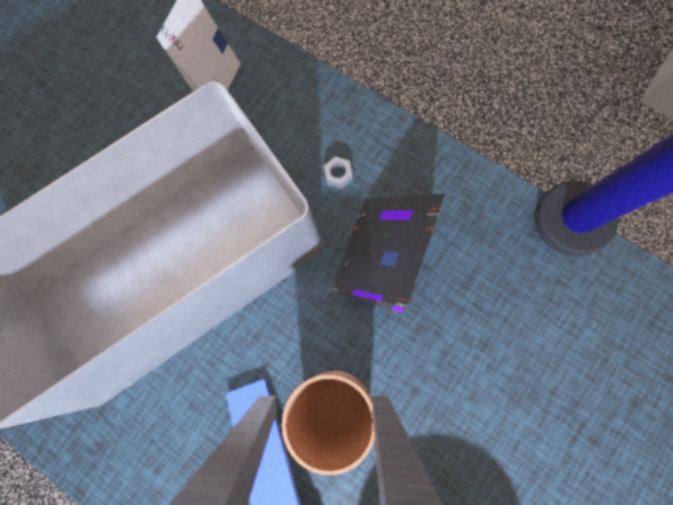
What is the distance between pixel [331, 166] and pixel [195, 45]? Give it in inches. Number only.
8.4
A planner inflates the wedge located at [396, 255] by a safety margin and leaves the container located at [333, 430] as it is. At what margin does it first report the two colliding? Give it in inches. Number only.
3.2
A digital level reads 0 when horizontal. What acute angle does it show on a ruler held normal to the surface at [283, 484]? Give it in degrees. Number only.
78
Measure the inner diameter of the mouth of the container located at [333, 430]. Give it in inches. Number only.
3.0
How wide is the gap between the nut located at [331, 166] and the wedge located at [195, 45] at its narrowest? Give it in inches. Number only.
6.8
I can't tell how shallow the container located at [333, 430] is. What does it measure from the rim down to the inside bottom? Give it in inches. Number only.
5.0
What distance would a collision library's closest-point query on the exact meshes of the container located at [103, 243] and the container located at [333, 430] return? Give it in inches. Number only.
4.6
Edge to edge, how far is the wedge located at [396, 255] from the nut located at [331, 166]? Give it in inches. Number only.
1.2
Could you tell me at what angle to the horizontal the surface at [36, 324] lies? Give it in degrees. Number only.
90
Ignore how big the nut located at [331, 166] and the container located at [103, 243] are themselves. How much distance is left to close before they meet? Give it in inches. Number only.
1.9
